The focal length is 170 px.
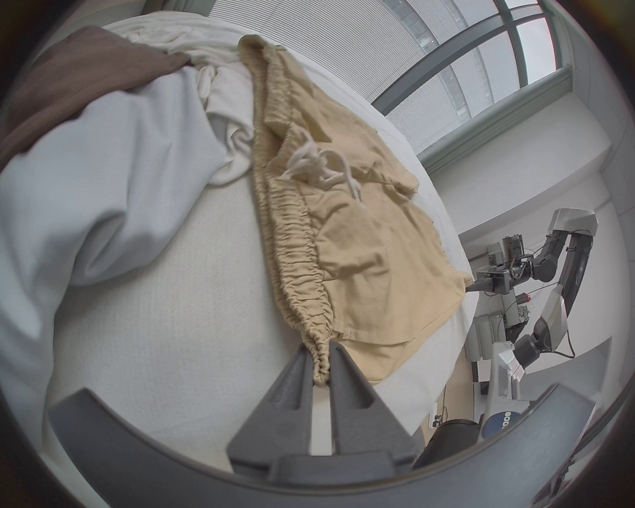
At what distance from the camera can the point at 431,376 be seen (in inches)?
7.14

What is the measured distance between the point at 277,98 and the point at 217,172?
0.09m

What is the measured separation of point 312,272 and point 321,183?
0.08 m

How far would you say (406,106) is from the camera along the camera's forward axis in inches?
39.40

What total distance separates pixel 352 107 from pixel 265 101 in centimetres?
46.6

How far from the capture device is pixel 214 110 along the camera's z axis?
0.296 feet

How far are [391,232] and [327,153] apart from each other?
13.3 centimetres

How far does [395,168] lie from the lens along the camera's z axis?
30.4 centimetres

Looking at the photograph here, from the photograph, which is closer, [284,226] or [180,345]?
[180,345]

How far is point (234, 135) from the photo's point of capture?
0.11m

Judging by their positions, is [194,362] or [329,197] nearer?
[194,362]

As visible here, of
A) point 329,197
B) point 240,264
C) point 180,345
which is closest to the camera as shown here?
point 180,345

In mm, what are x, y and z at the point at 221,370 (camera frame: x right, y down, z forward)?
(-48, 59, 69)

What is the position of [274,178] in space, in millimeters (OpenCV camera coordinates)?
(-30, -54, 115)

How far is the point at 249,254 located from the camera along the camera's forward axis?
10.4cm

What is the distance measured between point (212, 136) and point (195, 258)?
0.08 metres

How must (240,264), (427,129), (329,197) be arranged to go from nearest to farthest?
(240,264)
(329,197)
(427,129)

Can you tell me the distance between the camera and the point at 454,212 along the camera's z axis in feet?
5.08

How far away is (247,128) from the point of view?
0.11 meters

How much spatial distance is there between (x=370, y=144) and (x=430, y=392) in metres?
0.43

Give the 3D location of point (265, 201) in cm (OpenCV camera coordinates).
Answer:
(-3.6, -3.6, 11.3)

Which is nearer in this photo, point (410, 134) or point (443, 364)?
point (443, 364)

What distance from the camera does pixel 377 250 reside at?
134mm
